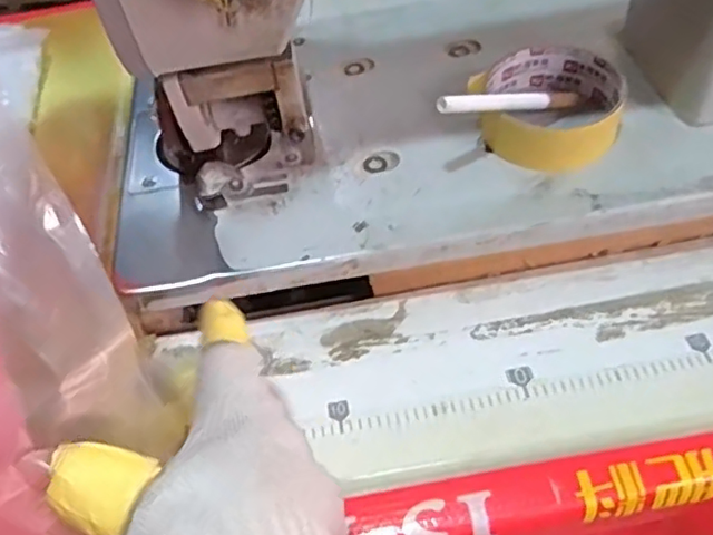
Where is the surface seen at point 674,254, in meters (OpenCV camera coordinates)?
(0.194, -0.008, 0.405)

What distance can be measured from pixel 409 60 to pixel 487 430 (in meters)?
0.263

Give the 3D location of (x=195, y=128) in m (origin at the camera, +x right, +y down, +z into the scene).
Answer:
(-0.091, -0.079, 0.378)

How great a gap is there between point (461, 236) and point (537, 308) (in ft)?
0.226

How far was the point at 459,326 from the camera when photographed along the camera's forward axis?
1.270 ft

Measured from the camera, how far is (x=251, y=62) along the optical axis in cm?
34.4

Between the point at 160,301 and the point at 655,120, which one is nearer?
the point at 160,301

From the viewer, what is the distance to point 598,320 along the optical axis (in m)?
0.381

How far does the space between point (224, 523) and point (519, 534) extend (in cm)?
17.4

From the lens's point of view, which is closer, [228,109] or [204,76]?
[204,76]

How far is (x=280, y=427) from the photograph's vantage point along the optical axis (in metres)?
0.245

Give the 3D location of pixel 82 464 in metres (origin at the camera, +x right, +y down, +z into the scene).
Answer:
(-0.091, 0.065, 0.221)

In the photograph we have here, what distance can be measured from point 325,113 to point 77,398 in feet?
0.842

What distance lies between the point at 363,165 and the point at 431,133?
5.0cm

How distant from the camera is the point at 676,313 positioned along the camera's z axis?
14.92 inches

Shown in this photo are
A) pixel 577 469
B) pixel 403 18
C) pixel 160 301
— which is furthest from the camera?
pixel 403 18

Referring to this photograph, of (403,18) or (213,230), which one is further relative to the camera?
(403,18)

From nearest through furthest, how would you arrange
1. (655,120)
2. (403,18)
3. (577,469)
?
1. (577,469)
2. (655,120)
3. (403,18)

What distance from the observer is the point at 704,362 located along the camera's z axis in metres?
0.358

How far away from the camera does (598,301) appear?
0.388 meters

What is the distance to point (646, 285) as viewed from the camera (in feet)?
1.285

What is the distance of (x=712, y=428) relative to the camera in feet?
1.090

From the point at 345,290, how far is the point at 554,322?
0.408 feet
